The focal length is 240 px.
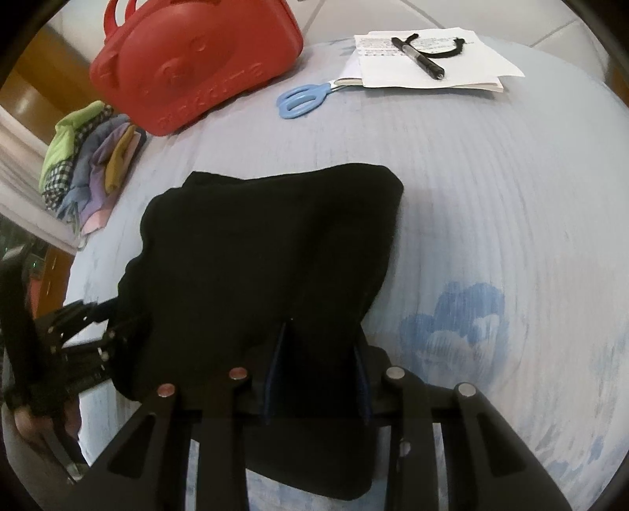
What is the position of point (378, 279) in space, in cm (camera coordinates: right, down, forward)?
(3.4, 0.7, 12.4)

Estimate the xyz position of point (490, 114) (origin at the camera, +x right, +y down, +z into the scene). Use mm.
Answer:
(155, -133, 138)

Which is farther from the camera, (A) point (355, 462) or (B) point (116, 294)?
(B) point (116, 294)

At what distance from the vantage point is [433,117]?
0.156 m

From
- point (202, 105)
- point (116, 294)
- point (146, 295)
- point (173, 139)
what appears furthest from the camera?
point (173, 139)

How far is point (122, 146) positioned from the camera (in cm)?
33.3

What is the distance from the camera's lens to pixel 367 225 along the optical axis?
12.6cm

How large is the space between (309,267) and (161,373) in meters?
0.141

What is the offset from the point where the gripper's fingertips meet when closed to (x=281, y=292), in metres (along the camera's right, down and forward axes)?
(-0.019, -0.022, 0.003)

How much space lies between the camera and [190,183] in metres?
0.206

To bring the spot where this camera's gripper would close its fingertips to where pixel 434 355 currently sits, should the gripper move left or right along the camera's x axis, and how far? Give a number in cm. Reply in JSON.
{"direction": "right", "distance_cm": 6.1}

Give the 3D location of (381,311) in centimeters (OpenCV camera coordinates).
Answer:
(3.7, 2.5, 12.7)

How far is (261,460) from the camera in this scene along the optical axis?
4.03 inches

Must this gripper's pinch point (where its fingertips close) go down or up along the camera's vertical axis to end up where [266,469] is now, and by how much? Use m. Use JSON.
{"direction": "down", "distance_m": 0.080}

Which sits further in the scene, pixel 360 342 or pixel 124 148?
pixel 124 148

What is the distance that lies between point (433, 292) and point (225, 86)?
0.349 meters

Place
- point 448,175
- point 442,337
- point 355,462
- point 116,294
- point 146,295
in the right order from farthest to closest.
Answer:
1. point 116,294
2. point 146,295
3. point 448,175
4. point 442,337
5. point 355,462

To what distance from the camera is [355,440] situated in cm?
9.3

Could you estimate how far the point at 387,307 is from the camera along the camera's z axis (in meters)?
0.127

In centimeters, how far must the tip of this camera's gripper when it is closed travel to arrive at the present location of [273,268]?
4.4

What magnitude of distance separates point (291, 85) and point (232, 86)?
0.283ft

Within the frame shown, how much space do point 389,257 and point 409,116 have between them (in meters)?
0.131

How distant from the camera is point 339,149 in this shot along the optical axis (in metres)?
0.177

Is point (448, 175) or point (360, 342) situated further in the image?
point (448, 175)

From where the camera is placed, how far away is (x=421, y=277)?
0.125m

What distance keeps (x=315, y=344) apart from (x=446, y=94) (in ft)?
0.786
